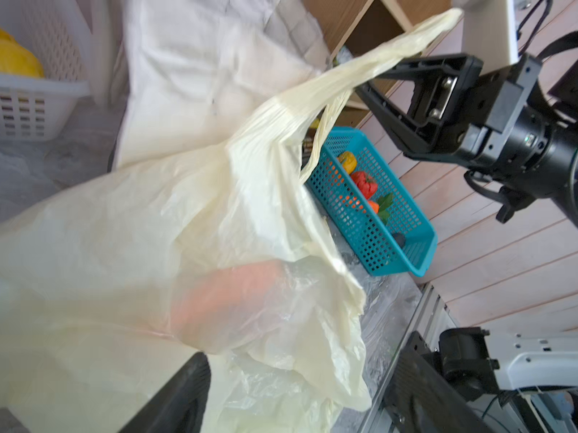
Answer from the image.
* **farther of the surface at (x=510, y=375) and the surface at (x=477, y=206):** surface at (x=477, y=206)
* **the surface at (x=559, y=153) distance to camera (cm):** 18
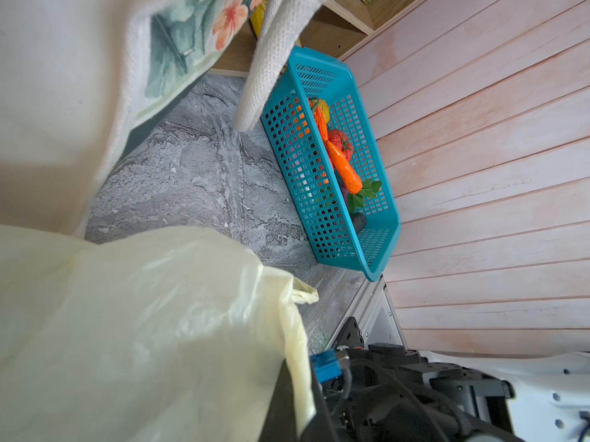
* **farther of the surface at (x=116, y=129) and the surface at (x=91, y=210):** surface at (x=91, y=210)
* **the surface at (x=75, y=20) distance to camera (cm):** 7
